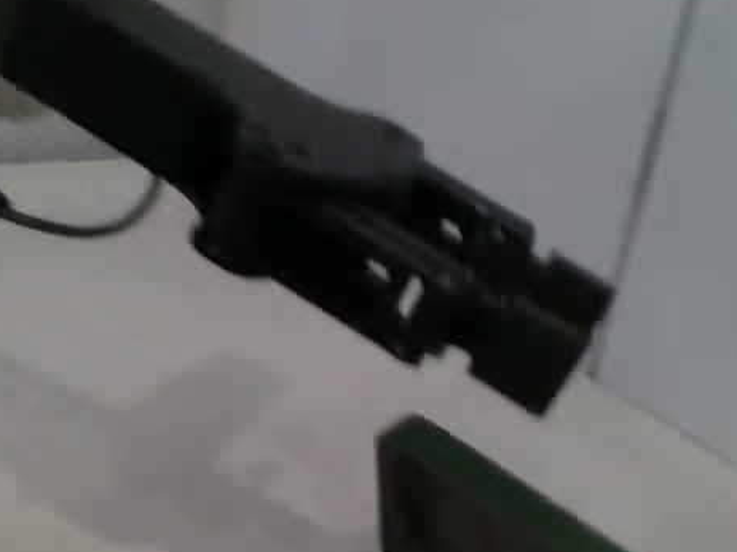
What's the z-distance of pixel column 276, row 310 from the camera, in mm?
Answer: 492 mm.
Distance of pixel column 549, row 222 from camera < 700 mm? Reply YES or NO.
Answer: YES.
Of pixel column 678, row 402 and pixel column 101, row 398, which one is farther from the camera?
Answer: Pixel column 678, row 402.
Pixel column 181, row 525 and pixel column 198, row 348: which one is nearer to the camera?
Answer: Pixel column 181, row 525.
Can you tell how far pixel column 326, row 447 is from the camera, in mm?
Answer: 392 mm.
